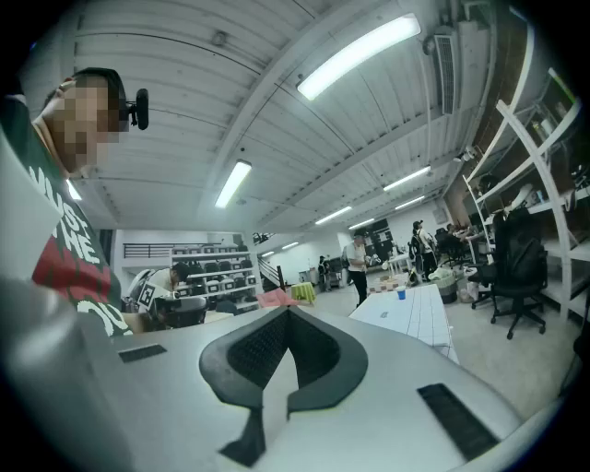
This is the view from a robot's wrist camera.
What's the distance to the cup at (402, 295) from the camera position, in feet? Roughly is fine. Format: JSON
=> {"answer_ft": 3}
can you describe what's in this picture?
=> a fisheye view of a workshop with a metal ceiling and strip lights, with a dark gripper in front, a person close by on the left, and other people, tables and shelves further back.
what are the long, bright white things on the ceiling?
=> they're strip lights.
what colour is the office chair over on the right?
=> black
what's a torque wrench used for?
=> it's used to tighten a bolt or nut to a set torque.
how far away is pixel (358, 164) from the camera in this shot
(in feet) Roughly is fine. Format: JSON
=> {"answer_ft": 7}
